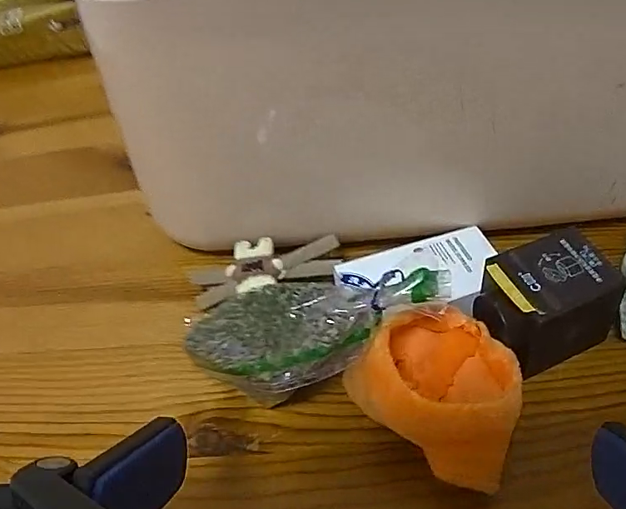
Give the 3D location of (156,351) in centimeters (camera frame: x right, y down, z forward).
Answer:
(-5.9, 3.6, 22.7)

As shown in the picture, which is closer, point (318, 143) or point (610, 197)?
point (318, 143)

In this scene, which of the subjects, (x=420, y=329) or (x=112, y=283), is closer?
(x=420, y=329)

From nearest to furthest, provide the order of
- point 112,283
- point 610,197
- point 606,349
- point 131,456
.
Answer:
point 131,456 → point 606,349 → point 610,197 → point 112,283

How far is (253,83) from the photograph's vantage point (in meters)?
0.19

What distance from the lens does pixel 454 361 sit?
190 millimetres

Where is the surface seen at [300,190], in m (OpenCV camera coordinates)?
(-0.005, -0.023, 0.227)

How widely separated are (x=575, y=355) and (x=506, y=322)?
39mm

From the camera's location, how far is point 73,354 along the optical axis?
229 millimetres

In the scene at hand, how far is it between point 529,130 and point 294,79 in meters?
0.08

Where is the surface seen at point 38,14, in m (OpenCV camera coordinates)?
(-0.209, -0.178, 0.409)

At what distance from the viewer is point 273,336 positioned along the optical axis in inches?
7.32

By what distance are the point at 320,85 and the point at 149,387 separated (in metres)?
0.12

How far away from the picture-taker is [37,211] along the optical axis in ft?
0.98

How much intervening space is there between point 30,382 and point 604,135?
0.24 meters

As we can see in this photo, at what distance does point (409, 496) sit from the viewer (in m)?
0.18

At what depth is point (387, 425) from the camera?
0.579 feet

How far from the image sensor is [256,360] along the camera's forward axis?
7.10 inches

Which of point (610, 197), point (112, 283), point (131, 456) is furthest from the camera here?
point (112, 283)

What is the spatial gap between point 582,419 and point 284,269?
4.69 inches

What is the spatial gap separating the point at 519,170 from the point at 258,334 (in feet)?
0.37

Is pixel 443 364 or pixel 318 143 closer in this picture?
pixel 443 364

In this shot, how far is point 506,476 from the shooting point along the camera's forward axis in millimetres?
178
